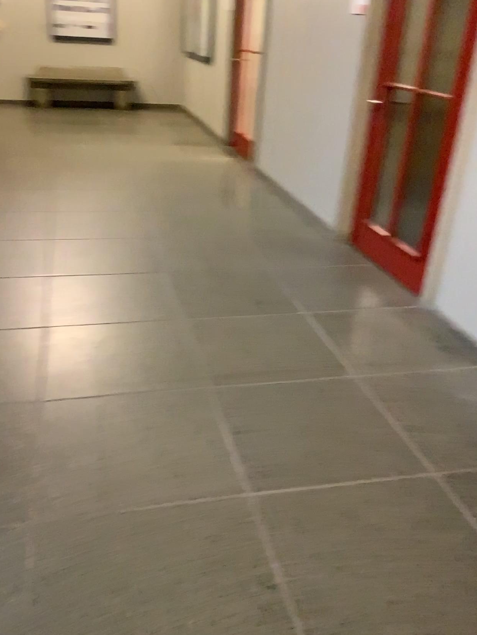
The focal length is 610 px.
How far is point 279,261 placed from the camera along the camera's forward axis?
13.3 feet

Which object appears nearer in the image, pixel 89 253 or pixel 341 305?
pixel 341 305

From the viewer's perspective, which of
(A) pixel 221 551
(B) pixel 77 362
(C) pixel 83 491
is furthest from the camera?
(B) pixel 77 362

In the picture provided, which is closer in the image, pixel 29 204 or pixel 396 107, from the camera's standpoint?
pixel 396 107

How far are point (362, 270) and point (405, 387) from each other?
4.79 ft

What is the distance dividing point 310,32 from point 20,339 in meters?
3.40

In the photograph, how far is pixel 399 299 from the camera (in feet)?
12.0

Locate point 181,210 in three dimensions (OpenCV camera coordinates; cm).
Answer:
(-47, -88, 498)

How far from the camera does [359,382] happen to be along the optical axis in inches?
108

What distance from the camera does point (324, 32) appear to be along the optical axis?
4524 millimetres

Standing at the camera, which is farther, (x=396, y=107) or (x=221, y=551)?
(x=396, y=107)

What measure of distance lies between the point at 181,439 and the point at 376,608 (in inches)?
36.4

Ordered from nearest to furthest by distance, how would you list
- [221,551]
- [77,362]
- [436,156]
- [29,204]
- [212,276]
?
[221,551] < [77,362] < [436,156] < [212,276] < [29,204]

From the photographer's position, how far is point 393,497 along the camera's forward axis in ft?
6.77

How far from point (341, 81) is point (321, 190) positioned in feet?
2.61

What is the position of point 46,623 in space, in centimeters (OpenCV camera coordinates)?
(-49, 79, 155)

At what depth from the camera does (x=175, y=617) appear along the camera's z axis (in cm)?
159

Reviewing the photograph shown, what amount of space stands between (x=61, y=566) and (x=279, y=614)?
0.63 m

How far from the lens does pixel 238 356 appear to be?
9.46 ft

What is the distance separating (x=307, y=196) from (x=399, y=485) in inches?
129

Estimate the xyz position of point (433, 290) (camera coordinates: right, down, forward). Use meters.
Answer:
(1.07, -0.15, 3.35)

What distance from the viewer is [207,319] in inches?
127

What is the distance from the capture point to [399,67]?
387 cm
